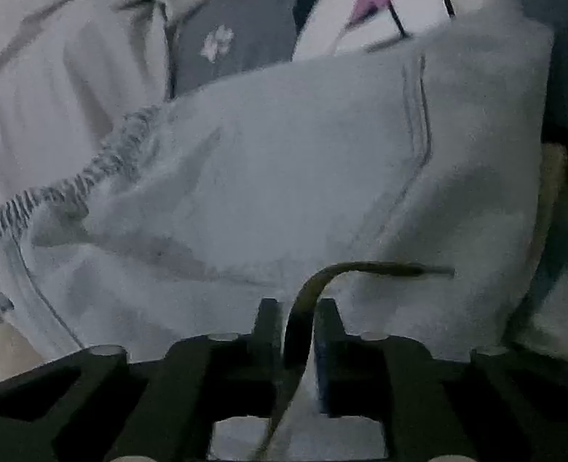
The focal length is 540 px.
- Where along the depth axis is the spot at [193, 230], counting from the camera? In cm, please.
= 30.7
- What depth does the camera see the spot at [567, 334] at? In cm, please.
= 22.0
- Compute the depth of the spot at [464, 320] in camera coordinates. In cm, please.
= 19.4
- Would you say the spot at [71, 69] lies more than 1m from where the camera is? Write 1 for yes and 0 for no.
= 0
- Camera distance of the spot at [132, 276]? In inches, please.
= 10.6
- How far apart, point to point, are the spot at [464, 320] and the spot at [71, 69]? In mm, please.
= 687
